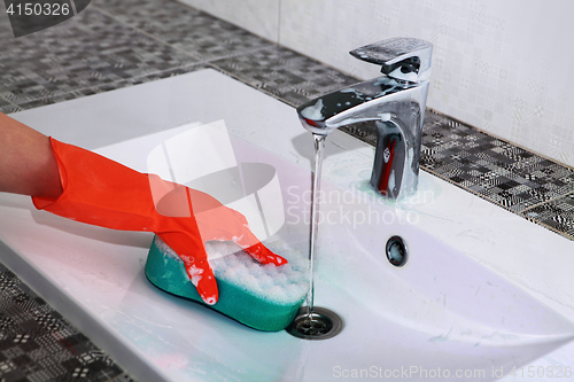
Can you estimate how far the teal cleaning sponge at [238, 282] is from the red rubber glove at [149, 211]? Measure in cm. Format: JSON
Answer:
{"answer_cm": 11}
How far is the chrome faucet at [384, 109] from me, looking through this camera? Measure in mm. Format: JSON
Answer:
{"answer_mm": 846}
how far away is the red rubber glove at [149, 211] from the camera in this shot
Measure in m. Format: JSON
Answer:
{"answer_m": 0.86}
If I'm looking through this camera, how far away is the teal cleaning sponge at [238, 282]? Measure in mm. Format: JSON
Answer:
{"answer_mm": 827}
